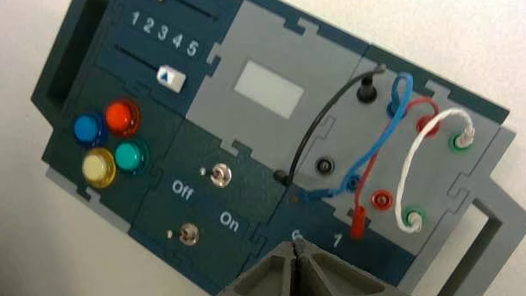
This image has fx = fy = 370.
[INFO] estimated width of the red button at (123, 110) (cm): 2.7
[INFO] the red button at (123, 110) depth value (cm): 29.2
